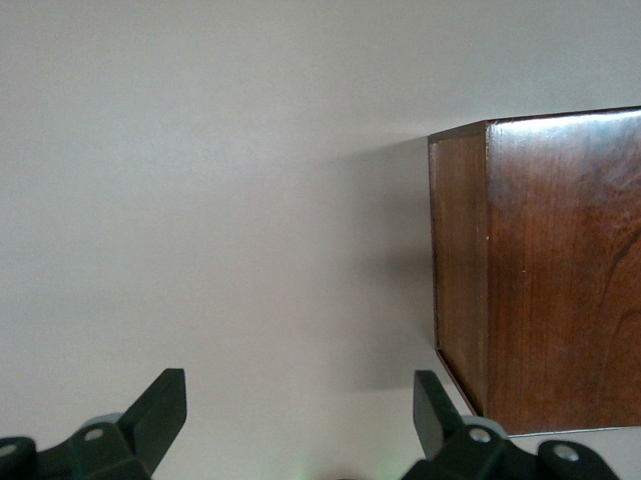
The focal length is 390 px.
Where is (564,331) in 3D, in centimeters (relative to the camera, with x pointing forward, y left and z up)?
(40.9, -25.5, -9.3)

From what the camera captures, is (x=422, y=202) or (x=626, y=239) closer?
(x=626, y=239)

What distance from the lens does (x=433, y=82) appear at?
56.3 cm

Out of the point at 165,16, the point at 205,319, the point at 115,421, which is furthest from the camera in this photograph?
the point at 205,319

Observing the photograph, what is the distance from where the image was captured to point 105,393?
0.661 metres

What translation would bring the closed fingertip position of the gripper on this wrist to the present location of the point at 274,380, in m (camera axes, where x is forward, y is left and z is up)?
(0.492, 0.072, -0.169)

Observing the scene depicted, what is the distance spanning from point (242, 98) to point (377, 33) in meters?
0.214

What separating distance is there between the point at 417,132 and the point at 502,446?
534 millimetres

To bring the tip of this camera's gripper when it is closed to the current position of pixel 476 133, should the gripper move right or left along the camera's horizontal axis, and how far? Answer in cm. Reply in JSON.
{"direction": "right", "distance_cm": 16.6}

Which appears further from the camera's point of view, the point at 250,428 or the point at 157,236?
the point at 250,428

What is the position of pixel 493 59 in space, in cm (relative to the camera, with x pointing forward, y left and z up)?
(55.6, -24.5, 26.7)

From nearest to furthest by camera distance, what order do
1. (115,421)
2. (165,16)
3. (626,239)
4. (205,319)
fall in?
(115,421)
(626,239)
(165,16)
(205,319)

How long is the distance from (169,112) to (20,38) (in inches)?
9.03

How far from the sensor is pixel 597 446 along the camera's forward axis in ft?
2.226

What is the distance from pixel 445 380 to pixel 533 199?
38.7 cm

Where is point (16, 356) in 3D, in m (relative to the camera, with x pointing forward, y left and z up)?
(0.648, 0.517, -0.189)

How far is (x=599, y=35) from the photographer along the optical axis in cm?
54.9

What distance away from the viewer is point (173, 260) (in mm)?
616

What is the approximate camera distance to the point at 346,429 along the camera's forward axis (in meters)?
0.674

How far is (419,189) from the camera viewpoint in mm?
592

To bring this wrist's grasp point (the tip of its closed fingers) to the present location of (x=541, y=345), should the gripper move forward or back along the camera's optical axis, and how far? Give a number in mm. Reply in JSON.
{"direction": "forward", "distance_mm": 247}

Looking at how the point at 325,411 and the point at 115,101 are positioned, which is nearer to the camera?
the point at 115,101

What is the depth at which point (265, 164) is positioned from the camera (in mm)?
587

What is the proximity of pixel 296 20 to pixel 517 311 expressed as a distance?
1.572 ft

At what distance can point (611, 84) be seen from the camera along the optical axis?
561 mm

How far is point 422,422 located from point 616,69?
25.66 inches

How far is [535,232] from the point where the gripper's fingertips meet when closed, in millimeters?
323
